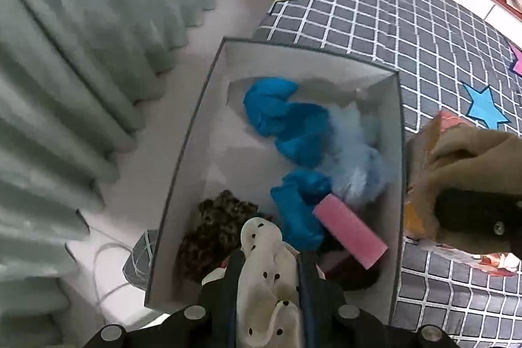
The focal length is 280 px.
Q: If the robot picked up the blue star, would it need to carry it left or right to reach the pink rectangular block located at x=338, y=219?
A: Left.
Q: Is a finger opening of 3.9 centimeters wide enough for the pink rectangular block located at x=338, y=219?
A: Yes.
Q: The pink rectangular block located at x=338, y=219 is the target. Does the blue star need to go farther from the camera or closer to it to reach it? Answer with one word.
A: Closer.
Q: Hey, in this wrist-cam shot, is the blue star down or up from the pink rectangular block located at x=338, y=219?
A: Up.
